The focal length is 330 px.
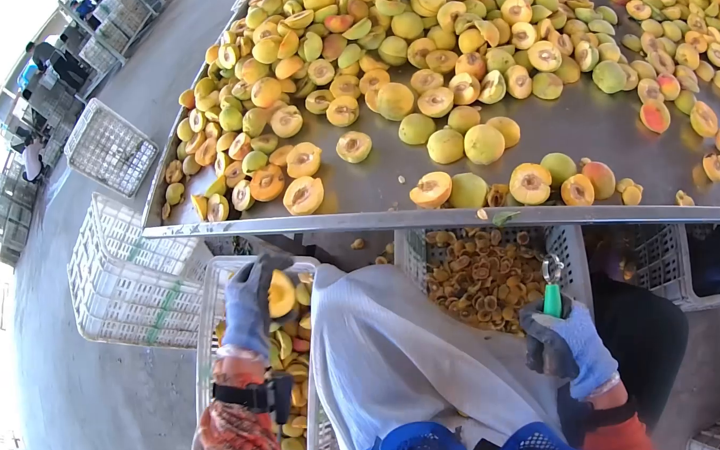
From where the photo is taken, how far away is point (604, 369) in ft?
0.80

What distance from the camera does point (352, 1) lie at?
563 millimetres

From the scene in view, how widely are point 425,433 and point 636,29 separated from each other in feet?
3.04

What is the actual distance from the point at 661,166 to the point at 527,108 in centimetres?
26.2

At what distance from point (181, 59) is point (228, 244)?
2.05m

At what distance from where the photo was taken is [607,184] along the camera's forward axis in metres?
0.38

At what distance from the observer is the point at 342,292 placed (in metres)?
0.45

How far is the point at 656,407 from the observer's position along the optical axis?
24.7cm

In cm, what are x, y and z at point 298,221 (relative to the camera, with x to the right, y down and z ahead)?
(-9.3, -0.5, 49.0)

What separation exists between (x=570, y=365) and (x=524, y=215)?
0.19m

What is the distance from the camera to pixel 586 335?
26.8cm

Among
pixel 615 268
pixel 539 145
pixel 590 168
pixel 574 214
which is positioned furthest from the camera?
pixel 615 268

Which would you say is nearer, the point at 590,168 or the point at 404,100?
the point at 590,168

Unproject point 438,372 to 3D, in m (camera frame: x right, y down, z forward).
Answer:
(0.100, 0.197, 0.397)

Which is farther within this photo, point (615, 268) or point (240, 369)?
point (615, 268)

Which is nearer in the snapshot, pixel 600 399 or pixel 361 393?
pixel 600 399

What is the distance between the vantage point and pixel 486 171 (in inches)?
19.25

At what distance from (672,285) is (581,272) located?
271mm

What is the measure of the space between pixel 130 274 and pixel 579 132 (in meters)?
1.01

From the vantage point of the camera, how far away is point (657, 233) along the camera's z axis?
531 millimetres

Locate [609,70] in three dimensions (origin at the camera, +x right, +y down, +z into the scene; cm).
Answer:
(42.0, -28.4, 40.2)

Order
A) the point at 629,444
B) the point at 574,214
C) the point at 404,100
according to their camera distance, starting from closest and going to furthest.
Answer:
the point at 629,444, the point at 574,214, the point at 404,100

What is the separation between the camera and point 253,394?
326 mm
